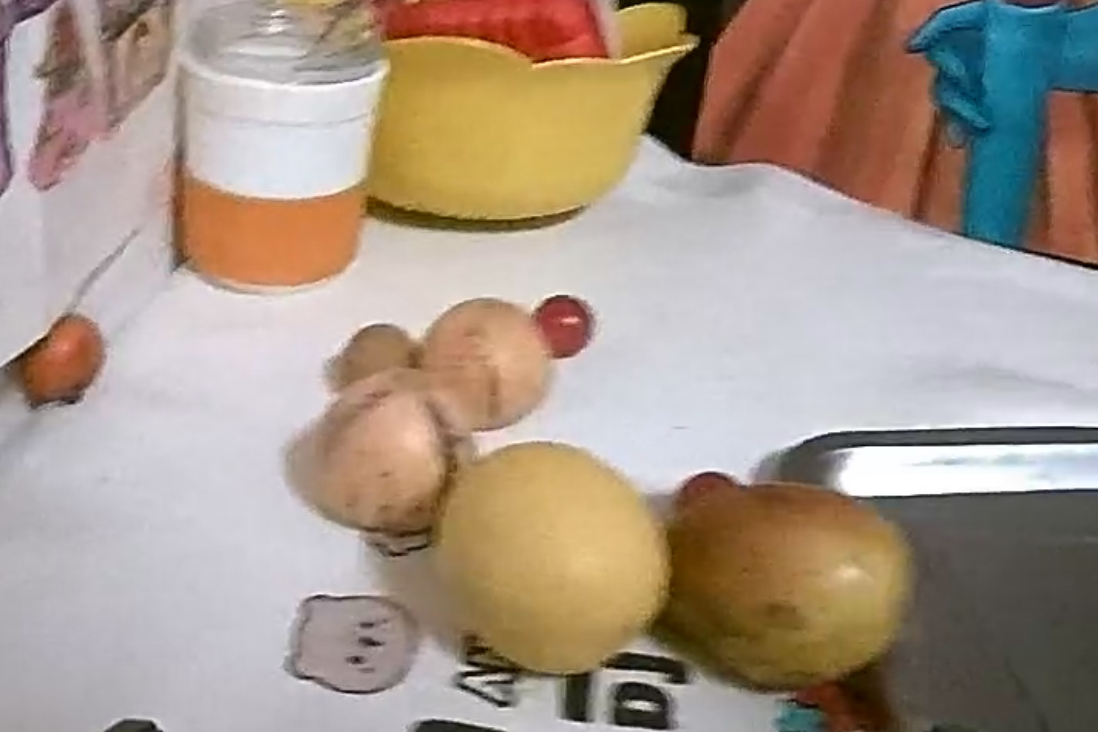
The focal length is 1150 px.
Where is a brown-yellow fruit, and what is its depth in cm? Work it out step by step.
Position in the image: (786, 586)
Opposite edges: (669, 581), (910, 594)
Apparent size = √((910 - 669)² + (594 - 581)²) = 241 px
Actual size ≈ 6.2 cm
Distance from the camera = focal length · actual size / apparent size = 1150 · 6.2 / 241 = 29.6 cm
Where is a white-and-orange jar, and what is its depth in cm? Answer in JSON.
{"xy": [272, 166], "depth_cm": 42.5}
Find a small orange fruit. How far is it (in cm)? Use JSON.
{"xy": [64, 362], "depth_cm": 34.7}
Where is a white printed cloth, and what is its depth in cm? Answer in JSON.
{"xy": [161, 528], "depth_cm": 31.7}
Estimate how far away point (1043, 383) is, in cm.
48.4
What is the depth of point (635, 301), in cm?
50.2
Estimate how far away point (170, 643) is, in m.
0.28
